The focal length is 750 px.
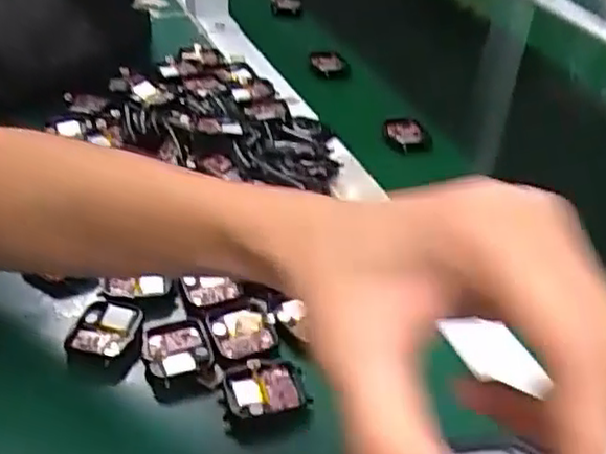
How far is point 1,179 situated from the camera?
0.374m

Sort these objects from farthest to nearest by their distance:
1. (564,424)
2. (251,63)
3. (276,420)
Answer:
(251,63), (276,420), (564,424)

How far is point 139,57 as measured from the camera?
2.521 feet

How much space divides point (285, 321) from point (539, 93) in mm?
752

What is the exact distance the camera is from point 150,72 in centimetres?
74.1

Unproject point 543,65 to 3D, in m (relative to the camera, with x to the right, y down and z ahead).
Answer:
(0.327, -0.220, 1.012)

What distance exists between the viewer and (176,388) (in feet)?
1.423

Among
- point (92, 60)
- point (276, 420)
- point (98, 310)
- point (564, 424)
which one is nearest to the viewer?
point (564, 424)

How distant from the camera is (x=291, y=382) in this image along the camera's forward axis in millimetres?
426

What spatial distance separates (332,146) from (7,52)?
0.291m

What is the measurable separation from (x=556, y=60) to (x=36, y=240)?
800 millimetres

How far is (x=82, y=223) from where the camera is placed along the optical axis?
1.158ft

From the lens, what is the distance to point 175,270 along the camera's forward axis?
1.165ft

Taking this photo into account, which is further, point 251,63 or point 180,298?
point 251,63

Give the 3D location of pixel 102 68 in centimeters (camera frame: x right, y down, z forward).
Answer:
(-19.4, -15.3, 72.7)

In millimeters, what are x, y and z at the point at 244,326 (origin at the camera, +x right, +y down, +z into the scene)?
(-36, 62, 466)

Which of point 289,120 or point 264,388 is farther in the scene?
point 289,120

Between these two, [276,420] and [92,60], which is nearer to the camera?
[276,420]

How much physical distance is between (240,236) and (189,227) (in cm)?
3.3

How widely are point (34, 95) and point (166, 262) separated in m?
0.391

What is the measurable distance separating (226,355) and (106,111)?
313 mm

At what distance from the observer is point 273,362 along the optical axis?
43.6 centimetres

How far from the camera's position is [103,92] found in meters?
0.701
